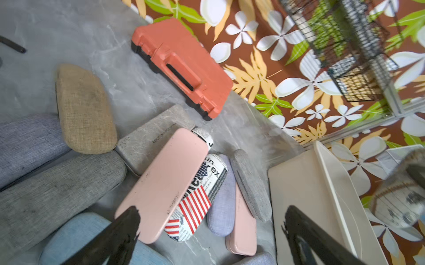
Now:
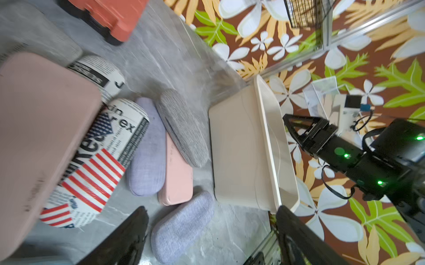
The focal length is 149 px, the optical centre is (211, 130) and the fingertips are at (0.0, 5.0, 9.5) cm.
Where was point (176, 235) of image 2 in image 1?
out of view
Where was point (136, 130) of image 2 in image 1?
[220, 176]
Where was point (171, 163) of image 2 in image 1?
[238, 210]
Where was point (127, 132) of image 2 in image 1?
[215, 176]
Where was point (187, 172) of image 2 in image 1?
[251, 224]
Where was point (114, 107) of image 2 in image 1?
[209, 158]
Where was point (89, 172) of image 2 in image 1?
[192, 200]
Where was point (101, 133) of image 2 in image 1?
[201, 174]
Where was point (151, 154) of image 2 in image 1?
[225, 198]
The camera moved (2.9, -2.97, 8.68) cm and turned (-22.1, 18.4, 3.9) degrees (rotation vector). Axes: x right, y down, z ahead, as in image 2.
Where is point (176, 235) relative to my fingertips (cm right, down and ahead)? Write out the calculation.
Same point in image 1: out of view, so can't triangulate
Depth by eye ~ 25.4 cm
Right of the camera ~ -5.9 cm
Down from the camera ~ 16.7 cm
From the fingertips = (right, down, depth) - fingertips = (-5.9, 16.7, 25.4) - (0.0, 5.0, 9.5) = (-5.9, 11.7, 15.9) cm
Would the fingertips close on that exact spot? no
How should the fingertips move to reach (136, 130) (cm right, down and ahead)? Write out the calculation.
Same point in image 1: (220, 176)
Lens distortion: small
Corrected for the turn = (220, 176) rotated by (22.1, -18.4, -3.9) degrees = (172, 118)
Shift in x = 172 - 136 = 36 px
Pixels from centre = 172 - 211 = -39 px
Depth = (focal length * move right - pixels from centre * move ahead) / shift = (149 * 2.9 - (-39) * 8.68) / 36 = (432.1 - (-338.52)) / 36 = 770.62 / 36 = 21.4 cm
Right of the camera = (x - centre x) * depth / focal length = (136 - 211) * 21.4 / 149 = -10.8 cm
Down from the camera = (y - centre y) * depth / focal length = (130 - 130) * 21.4 / 149 = 0.0 cm
From the fingertips = (right, down, depth) - fingertips = (-10.8, 0.0, 21.4) - (0.0, 5.0, 9.5) = (-10.8, -5.0, 11.9) cm
Would the fingertips close on that exact spot? no
